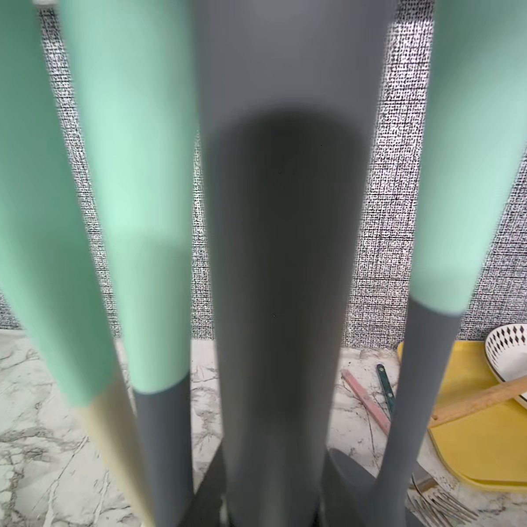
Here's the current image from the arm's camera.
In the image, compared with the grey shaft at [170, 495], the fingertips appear higher.
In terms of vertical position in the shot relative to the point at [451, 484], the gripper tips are further up.
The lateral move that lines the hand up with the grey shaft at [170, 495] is 2.1 cm to the left.
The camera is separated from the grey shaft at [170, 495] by 6.4 cm.
